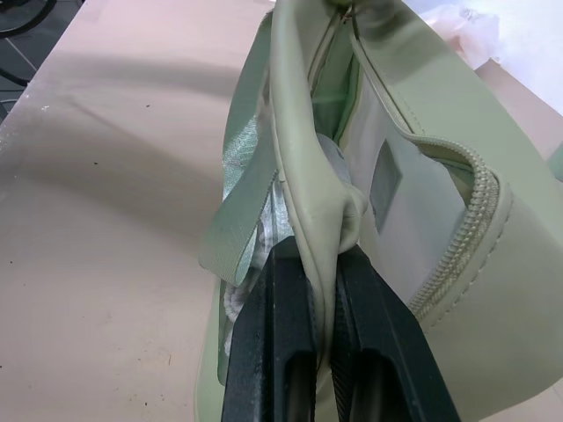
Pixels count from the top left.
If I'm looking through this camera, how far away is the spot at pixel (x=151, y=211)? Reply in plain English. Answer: The spot at pixel (x=151, y=211) lies at roughly 9.8 in from the camera.
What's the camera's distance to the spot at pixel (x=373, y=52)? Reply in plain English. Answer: From the lens, the spot at pixel (x=373, y=52) is about 5.4 in away.
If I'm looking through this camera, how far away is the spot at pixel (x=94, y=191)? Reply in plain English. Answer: The range from the camera to the spot at pixel (x=94, y=191) is 9.8 in.
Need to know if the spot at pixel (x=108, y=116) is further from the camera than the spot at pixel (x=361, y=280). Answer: yes
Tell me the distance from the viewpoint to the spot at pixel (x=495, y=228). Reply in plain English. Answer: The estimated depth of the spot at pixel (x=495, y=228) from the camera is 2.7 in.
